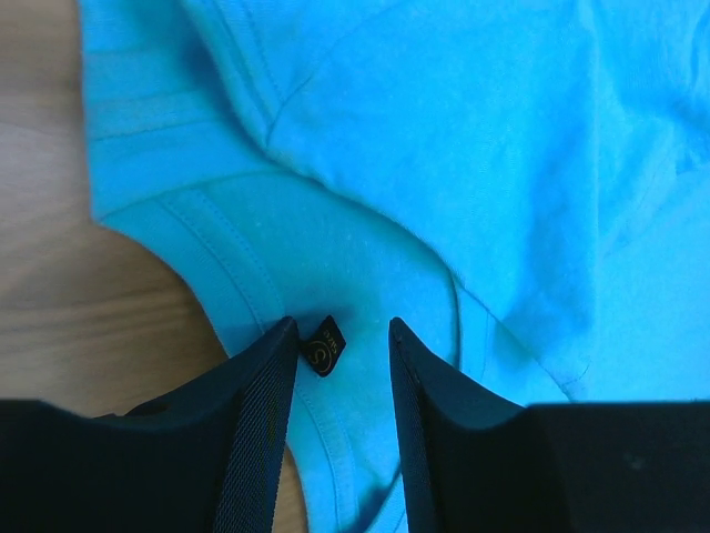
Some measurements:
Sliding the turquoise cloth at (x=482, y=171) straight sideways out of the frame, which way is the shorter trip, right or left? right
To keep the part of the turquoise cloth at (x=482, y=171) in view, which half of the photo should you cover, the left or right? left
